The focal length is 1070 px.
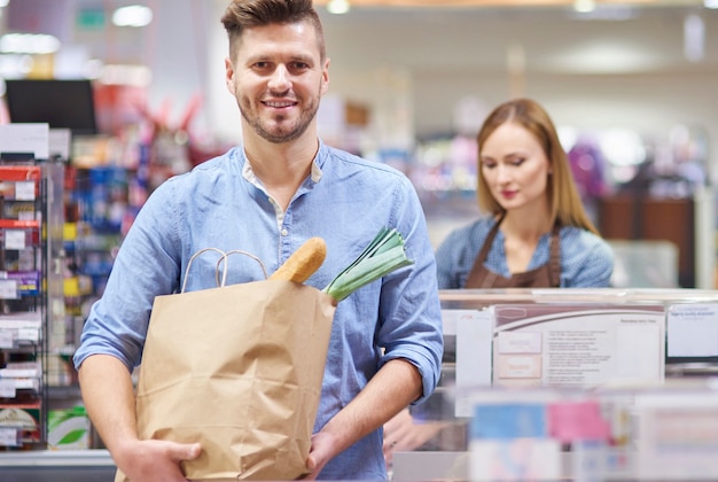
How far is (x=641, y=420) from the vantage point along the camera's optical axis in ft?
3.88

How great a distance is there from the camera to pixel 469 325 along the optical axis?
2.55 meters

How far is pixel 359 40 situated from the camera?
14.0 meters

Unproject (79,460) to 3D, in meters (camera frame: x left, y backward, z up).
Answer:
(0.72, -2.75, -0.56)

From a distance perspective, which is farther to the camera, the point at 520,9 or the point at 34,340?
the point at 520,9

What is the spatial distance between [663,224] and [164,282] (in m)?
7.54

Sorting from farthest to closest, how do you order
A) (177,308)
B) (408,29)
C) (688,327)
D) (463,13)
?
1. (408,29)
2. (463,13)
3. (688,327)
4. (177,308)

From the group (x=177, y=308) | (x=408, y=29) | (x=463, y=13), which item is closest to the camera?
(x=177, y=308)

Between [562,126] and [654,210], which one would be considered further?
[562,126]

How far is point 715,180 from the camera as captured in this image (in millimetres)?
15523

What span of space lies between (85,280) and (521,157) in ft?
7.11

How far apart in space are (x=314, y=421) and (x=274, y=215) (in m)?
0.42

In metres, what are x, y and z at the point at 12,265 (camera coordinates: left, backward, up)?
(0.90, -2.77, -0.06)

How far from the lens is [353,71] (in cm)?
1395

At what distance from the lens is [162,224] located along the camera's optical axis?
209 centimetres

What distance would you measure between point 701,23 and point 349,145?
6.03 metres

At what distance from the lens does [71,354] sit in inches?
123

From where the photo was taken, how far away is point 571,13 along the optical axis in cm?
785

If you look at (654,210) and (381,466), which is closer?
(381,466)

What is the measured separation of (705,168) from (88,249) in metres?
11.0

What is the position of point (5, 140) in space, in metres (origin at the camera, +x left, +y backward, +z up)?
(0.93, -2.81, 0.26)

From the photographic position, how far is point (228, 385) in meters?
1.76

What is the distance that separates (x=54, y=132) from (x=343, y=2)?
445 cm
